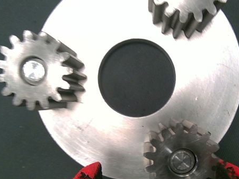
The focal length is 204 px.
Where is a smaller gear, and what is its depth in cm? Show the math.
Position in the image: (181, 159)
Edge pixels: (148, 158), (217, 161)
Apparent size = sqrt((217 - 148)^2 + (161 - 158)^2) = 69 px
Physical size: about 3.3 cm
Distance from the camera = focal length * physical size / apparent size = 204 * 3.3 / 69 = 9.8 cm
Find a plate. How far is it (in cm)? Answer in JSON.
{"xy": [128, 21], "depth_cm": 12.6}
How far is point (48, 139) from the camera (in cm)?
14.0
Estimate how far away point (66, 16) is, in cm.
12.6
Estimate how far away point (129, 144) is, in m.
0.133
